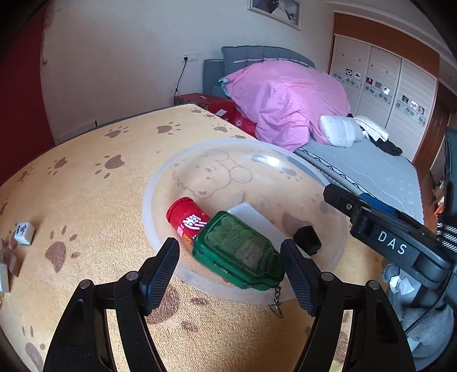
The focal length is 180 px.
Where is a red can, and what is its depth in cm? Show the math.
Location: (188, 217)
Opposite edges: (176, 231), (199, 207)
Span in the image = √((199 − 176)² + (231 − 207)²) = 33 px
True span ≈ 3.1 cm
Depth = focal length × true span ÷ span in the image = 180 × 3.1 ÷ 33 = 16.9 cm
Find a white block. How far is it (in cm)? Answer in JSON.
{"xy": [257, 217], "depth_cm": 17.2}
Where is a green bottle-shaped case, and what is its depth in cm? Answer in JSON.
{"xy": [240, 255], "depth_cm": 11.0}
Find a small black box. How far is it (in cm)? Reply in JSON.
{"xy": [307, 239], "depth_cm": 15.6}
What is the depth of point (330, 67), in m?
2.475
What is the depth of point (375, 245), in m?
0.075
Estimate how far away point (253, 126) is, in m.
1.302
